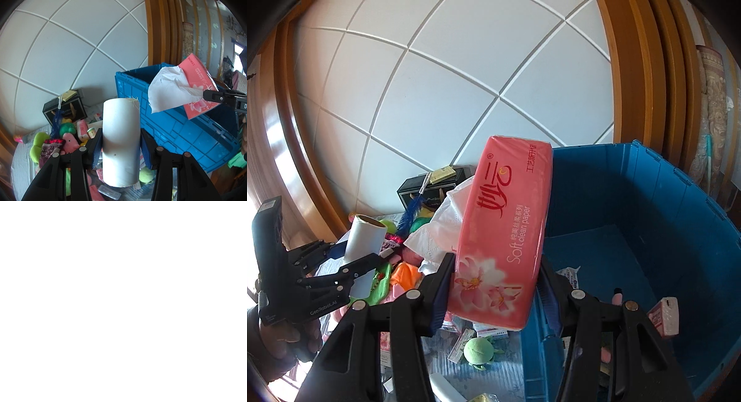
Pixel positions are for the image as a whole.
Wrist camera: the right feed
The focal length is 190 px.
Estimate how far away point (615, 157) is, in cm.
46.6
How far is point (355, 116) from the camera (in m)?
0.632
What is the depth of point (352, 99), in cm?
58.0
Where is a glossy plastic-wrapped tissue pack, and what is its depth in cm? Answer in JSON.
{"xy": [503, 235], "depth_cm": 10.1}
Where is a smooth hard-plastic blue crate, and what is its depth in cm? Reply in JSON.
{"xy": [648, 216], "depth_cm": 40.4}
